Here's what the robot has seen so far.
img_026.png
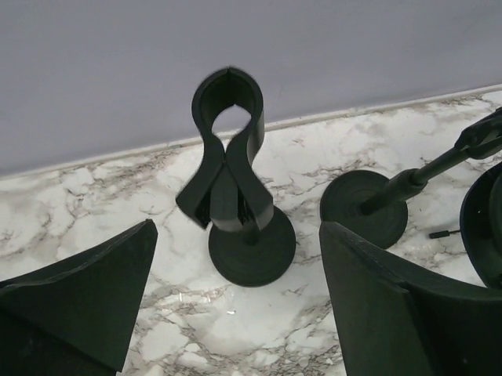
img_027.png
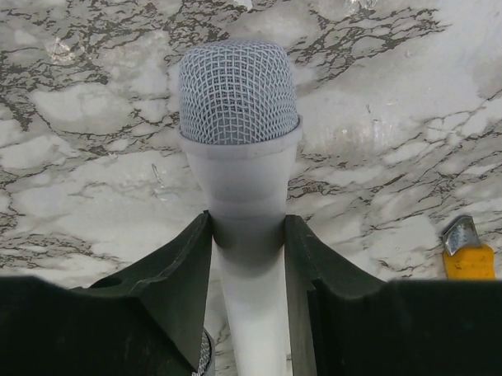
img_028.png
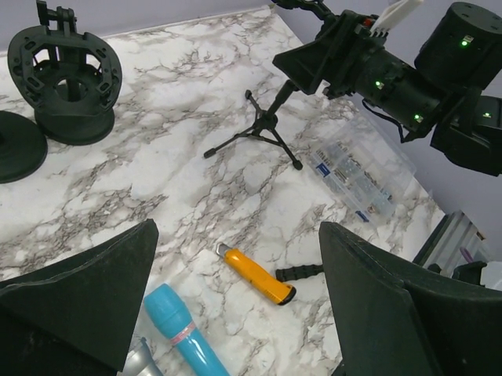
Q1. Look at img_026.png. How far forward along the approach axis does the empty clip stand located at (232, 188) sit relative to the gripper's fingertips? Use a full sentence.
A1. Ignoring sideways offset, the empty clip stand located at (232, 188) is ahead of the fingertips along the gripper's pointing direction by 3.1 cm.

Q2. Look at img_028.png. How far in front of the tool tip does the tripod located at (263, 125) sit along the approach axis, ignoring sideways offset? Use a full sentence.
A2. Ignoring sideways offset, the tripod located at (263, 125) is ahead of the fingertips along the gripper's pointing direction by 36.5 cm.

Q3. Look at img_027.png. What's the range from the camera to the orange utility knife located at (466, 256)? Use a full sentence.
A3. The camera is separated from the orange utility knife located at (466, 256) by 19.2 cm.

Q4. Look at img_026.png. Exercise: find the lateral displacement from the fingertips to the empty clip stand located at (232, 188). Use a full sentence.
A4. The side offset from the fingertips to the empty clip stand located at (232, 188) works out to 0.6 cm to the left.

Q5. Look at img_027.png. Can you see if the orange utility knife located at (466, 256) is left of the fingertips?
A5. No

